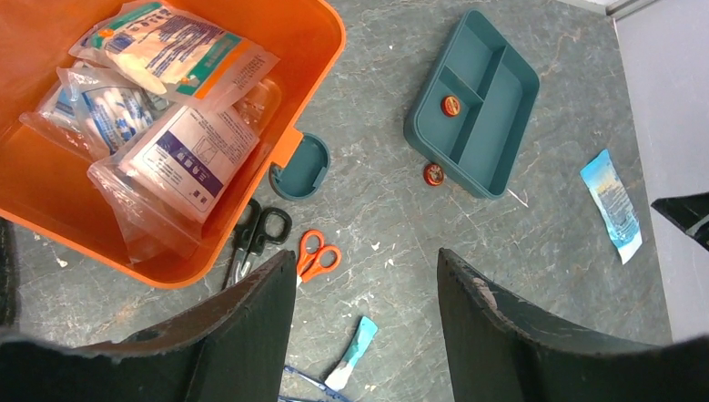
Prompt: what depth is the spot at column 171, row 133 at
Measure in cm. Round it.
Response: 28 cm

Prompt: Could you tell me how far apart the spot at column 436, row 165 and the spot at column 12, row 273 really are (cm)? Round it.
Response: 39 cm

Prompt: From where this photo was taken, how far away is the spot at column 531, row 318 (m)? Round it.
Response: 0.08 m

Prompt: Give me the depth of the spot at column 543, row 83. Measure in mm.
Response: 595 mm

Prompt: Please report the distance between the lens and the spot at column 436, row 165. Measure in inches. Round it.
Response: 18 in

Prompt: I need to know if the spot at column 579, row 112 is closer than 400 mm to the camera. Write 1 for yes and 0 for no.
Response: 0

